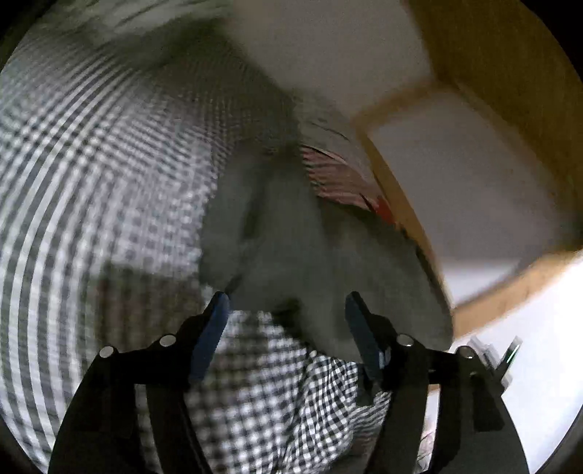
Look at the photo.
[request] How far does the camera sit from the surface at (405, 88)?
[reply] 1.020 m
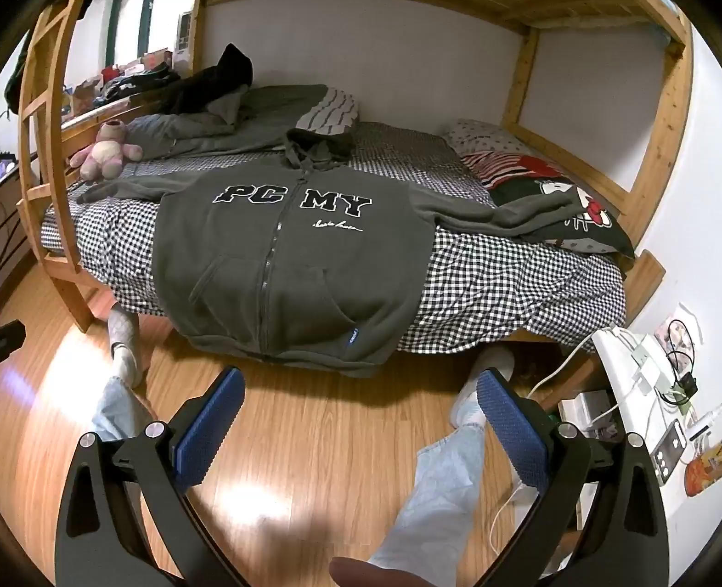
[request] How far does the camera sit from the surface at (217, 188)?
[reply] 0.649 m
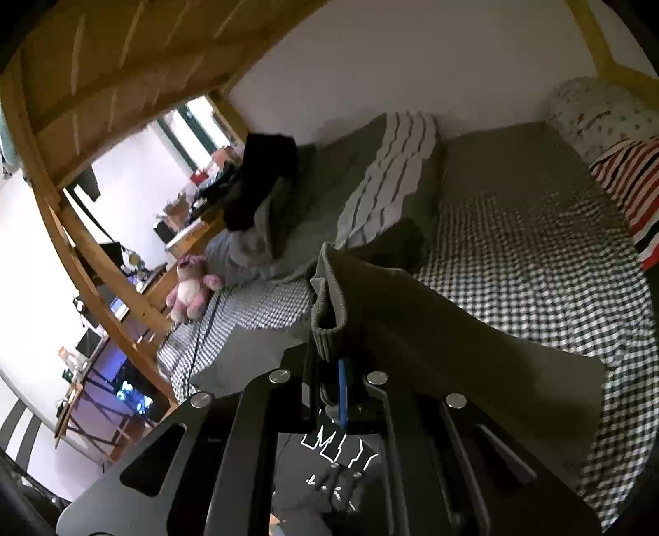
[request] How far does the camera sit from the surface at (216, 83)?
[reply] 1.125 m
